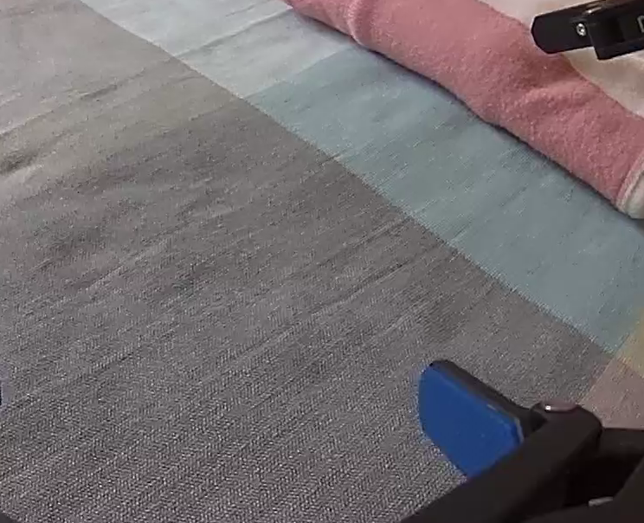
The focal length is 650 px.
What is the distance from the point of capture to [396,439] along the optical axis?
0.777ft

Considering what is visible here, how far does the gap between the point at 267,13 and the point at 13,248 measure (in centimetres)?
25.8

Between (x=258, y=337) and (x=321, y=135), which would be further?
(x=321, y=135)

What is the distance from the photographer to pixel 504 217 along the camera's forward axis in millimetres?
326

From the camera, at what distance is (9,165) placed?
11.70 inches

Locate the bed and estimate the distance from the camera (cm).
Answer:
(132, 192), 30.0 cm

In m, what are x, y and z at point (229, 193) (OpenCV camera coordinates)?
(-0.044, -0.033, 0.311)

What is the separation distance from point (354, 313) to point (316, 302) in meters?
0.017

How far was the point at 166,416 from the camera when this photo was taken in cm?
22.9

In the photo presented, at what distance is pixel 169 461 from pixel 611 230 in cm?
25.5

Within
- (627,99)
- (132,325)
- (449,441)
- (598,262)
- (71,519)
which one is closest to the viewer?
(449,441)

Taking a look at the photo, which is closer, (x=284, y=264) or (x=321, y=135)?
(x=284, y=264)

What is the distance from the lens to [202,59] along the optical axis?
382mm

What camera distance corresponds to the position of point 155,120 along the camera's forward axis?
0.337 metres

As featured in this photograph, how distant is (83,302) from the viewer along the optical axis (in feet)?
0.836

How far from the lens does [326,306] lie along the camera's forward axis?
274mm

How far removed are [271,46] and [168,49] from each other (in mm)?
67

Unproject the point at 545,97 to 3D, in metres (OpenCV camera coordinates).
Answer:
(0.134, -0.093, 0.359)
